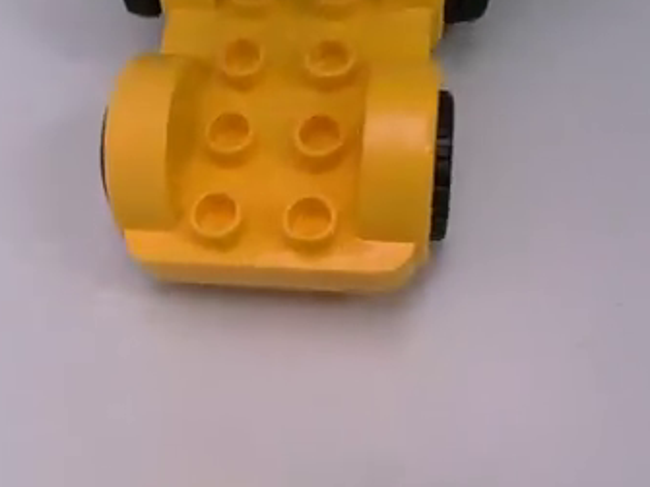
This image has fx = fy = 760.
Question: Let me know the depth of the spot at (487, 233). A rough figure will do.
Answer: Approx. 15 centimetres

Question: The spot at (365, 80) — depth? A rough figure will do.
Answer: Approx. 14 centimetres

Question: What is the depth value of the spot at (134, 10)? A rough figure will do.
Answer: Approx. 16 centimetres

